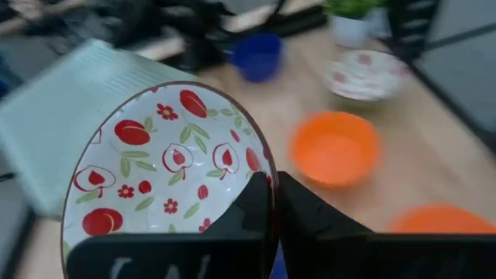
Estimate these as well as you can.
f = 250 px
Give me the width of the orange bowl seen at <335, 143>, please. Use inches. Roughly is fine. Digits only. 5
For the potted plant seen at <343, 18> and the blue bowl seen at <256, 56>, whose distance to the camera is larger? blue bowl
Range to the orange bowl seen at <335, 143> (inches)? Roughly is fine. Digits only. 15
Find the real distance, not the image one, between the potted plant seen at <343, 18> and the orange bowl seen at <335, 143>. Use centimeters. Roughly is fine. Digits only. 25
